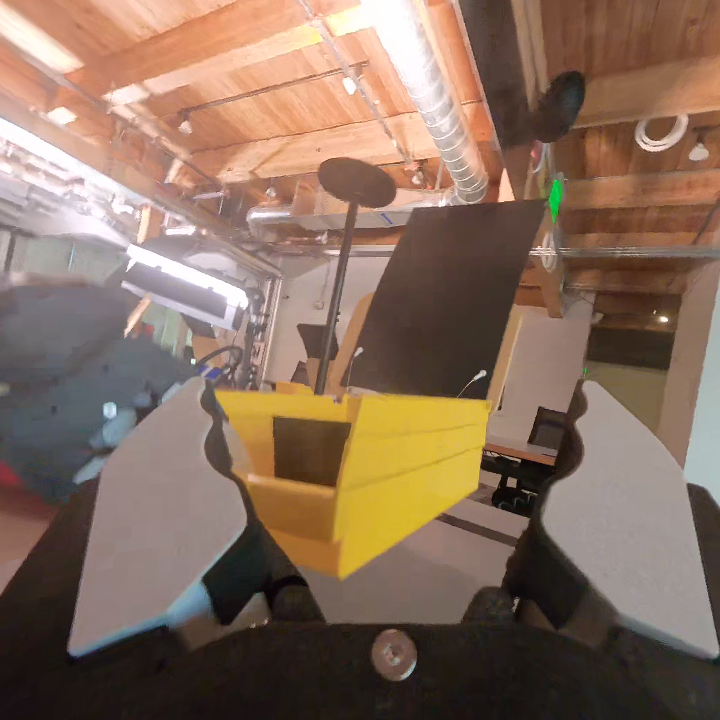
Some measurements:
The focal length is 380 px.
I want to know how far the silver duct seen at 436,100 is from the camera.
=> approx. 239.4 centimeters
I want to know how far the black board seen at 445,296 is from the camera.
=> approx. 71.0 centimeters
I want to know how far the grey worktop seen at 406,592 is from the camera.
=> approx. 31.6 centimeters
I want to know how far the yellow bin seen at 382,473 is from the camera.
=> approx. 21.8 centimeters
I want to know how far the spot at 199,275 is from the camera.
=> approx. 101.7 centimeters
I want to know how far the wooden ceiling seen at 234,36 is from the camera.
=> approx. 304.8 centimeters
